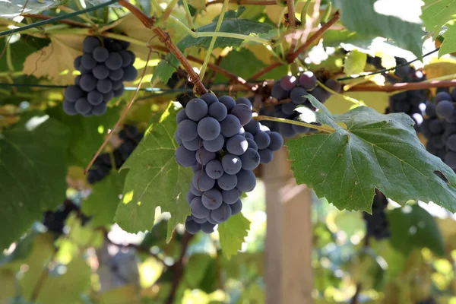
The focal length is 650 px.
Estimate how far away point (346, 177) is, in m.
0.523
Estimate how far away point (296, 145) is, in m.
0.533
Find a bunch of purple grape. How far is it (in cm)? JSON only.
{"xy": [220, 156], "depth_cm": 50.9}
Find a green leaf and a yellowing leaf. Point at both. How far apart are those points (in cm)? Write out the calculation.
Green leaf: at (155, 178), depth ≈ 57.7 cm
Yellowing leaf: at (55, 59), depth ≈ 68.6 cm
Difference in the image plane ≈ 16.8 cm
Depth difference = 68.6 − 57.7 = 10.9 cm
Total distance = √(difference in the image plane² + depth difference²) = √(16.8² + 10.9²) = 20.0 cm
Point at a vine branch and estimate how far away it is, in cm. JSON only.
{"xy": [300, 48], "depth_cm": 60.8}
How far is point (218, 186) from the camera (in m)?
0.505
